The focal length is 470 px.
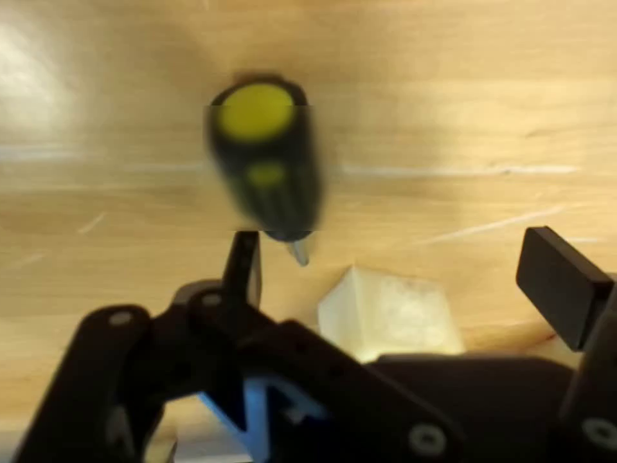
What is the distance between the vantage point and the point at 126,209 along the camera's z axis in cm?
19.1

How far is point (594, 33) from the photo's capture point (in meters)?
0.146

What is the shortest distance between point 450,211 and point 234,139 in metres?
0.108

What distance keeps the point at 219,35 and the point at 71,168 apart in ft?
0.252

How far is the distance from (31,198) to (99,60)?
0.070m

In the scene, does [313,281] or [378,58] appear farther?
[313,281]

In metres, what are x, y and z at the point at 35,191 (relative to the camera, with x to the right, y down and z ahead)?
(-0.102, -0.015, 0.179)

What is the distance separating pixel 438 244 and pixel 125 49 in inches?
6.21

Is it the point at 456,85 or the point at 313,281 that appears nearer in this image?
the point at 456,85

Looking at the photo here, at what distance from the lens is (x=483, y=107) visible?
0.541 ft

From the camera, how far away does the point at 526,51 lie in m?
0.149

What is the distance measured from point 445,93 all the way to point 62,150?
134 millimetres

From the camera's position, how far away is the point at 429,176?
0.623 feet

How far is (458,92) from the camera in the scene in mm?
159

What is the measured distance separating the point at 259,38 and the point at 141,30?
0.034m

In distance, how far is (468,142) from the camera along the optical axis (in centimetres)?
17.7

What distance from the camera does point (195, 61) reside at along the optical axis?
144 millimetres

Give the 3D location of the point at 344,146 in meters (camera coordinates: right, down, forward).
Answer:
(0.013, -0.032, 0.174)

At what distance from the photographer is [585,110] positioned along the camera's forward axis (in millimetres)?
170

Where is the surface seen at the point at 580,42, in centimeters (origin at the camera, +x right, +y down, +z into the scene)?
(8.8, -6.1, 14.8)

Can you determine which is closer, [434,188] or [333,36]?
[333,36]
